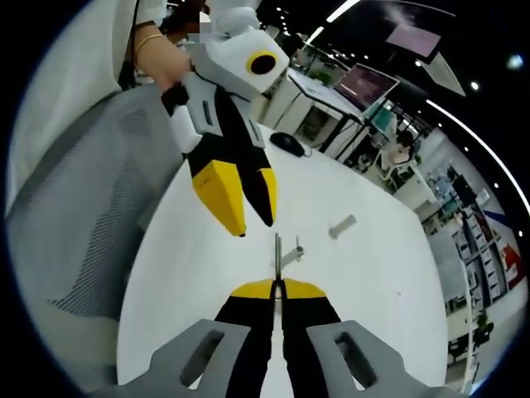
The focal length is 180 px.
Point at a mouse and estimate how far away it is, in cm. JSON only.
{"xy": [282, 140], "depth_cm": 47.3}
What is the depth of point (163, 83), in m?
0.128
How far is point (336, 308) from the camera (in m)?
0.254
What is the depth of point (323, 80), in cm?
236.3
